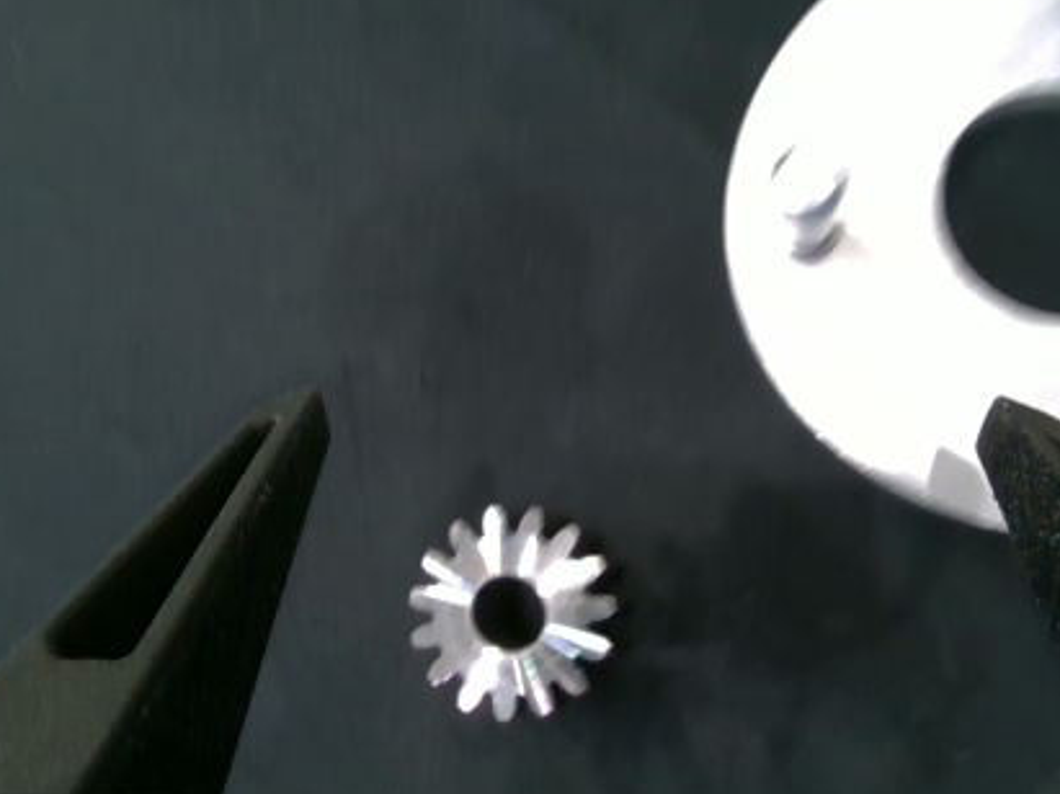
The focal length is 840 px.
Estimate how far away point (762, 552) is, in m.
0.18
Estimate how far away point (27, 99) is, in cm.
22.9
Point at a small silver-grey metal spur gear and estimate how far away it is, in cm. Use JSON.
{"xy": [514, 607], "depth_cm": 17.1}
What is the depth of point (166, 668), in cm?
7.6
